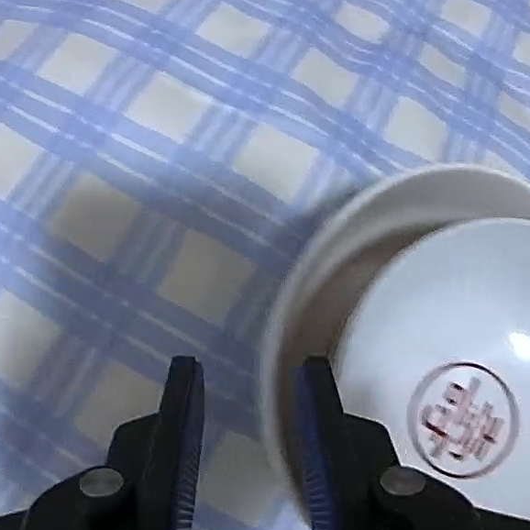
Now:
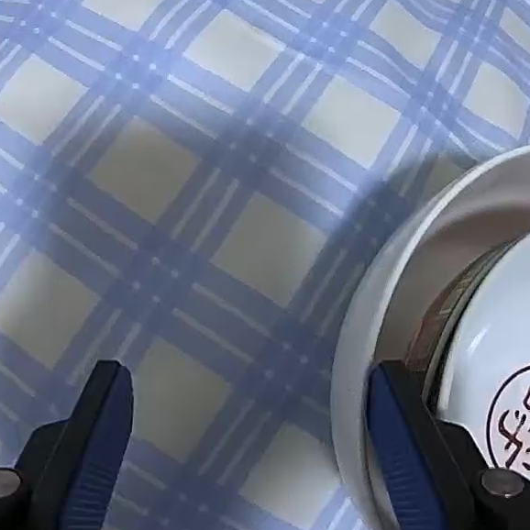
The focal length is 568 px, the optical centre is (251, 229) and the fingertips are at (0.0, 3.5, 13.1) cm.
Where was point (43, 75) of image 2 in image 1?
[6, 139]
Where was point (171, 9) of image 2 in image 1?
[114, 74]
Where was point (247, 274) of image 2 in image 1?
[186, 301]
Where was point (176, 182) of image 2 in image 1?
[123, 226]
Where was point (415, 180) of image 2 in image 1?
[335, 208]
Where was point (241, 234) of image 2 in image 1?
[181, 267]
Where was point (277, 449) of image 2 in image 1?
[224, 455]
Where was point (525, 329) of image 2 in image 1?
[437, 331]
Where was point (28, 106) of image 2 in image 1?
out of view
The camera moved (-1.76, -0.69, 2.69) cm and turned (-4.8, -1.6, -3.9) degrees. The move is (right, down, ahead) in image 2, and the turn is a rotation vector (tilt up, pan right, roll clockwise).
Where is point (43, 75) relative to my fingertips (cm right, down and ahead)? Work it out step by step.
In image 1: (6, 139)
Lens distortion: too large to triangulate
Estimated depth ≈ 19.8 cm
Right of the camera ≈ -7.8 cm
Down from the camera ≈ -5.8 cm
From the fingertips = (right, down, depth) - fingertips = (-7.8, -5.8, 19.8) - (0.0, 3.5, 13.1) = (-7.8, -9.3, 6.7) cm
Between the fingers? no
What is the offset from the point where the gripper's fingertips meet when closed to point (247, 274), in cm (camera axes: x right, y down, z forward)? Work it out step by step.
In image 1: (186, 301)
Lens distortion: small
Corrected for the turn = (186, 301) rotated by (4.8, 1.6, 3.9) degrees = (199, 249)
Parallax in x = 199 - 247 = -48 px
Pixels from centre = 199 - 251 = -52 px
Depth = (focal length × move right - pixels from centre × move ahead) / parallax = (568 × (-1.76) - (-52) × 2.69) / (-48) = (-999.68 - (-139.88)) / (-48) = -859.8 / (-48) = 17.9 cm
Right of the camera = (x - centre x) × depth / focal length = (247 - 251) × 17.9 / 568 = -0.1 cm
Down from the camera = (y - centre y) × depth / focal length = (274 - 229) × 17.9 / 568 = 1.4 cm
From the fingertips = (right, down, depth) - fingertips = (-0.1, 1.4, 17.9) - (0.0, 3.5, 13.1) = (-0.1, -2.1, 4.8) cm
Between the fingers? no
